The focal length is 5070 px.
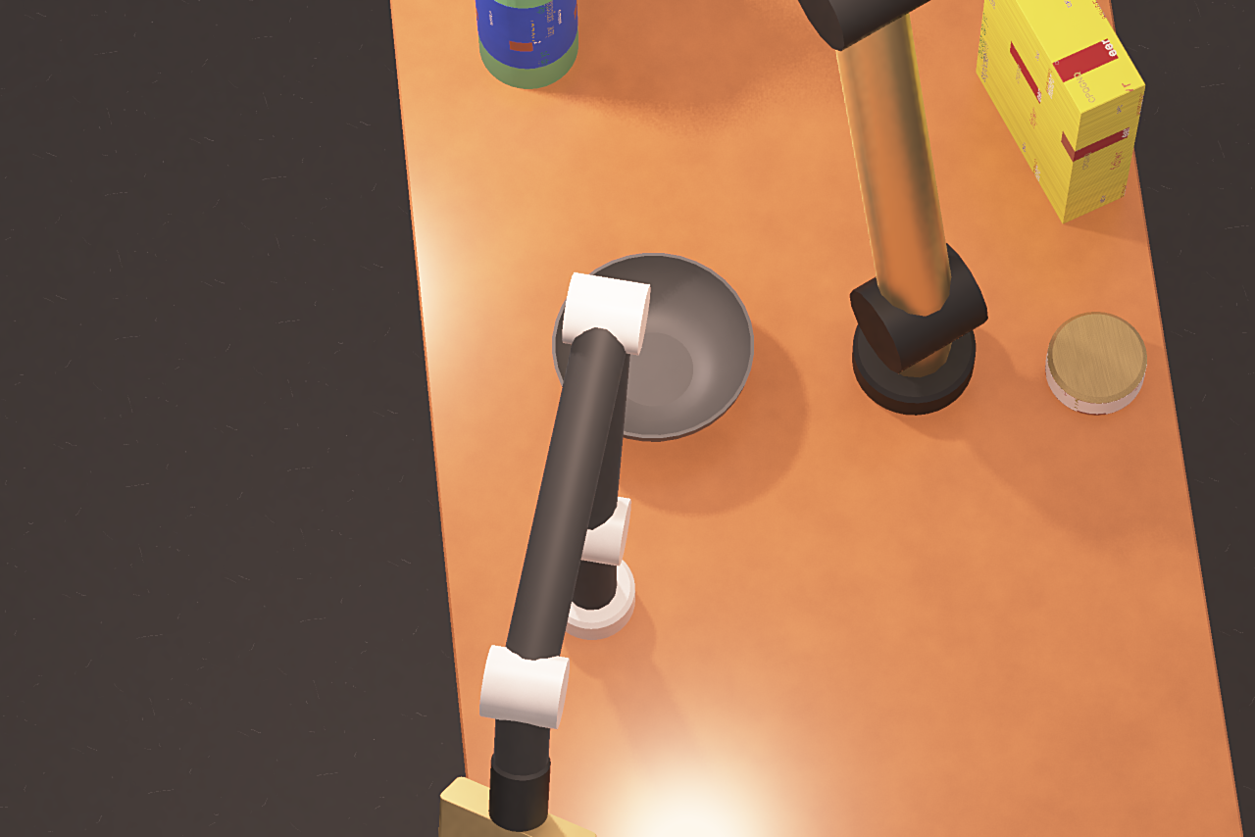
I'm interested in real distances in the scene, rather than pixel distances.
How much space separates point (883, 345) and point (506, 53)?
440 mm

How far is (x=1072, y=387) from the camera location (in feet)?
14.101

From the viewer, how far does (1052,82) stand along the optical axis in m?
4.234

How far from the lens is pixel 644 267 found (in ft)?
14.232

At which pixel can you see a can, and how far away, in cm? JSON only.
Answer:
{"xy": [1095, 363], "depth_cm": 430.6}

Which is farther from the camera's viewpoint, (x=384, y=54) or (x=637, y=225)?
(x=384, y=54)

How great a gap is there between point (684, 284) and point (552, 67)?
237 mm

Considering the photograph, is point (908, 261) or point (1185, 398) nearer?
point (908, 261)

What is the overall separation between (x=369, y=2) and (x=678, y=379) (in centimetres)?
131.4

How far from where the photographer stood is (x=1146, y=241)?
438.8 centimetres

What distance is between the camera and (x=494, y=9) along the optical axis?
432.5 cm

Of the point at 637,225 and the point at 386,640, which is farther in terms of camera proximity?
the point at 386,640

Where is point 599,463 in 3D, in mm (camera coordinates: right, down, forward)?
(-22, 34, 3905)

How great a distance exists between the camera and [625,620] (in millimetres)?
4242

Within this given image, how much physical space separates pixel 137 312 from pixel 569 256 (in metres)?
1.116

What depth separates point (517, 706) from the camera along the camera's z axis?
3.847m

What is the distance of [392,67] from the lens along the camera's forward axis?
18.071ft

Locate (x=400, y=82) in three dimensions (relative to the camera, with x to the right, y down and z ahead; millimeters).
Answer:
(-199, -295, 4453)
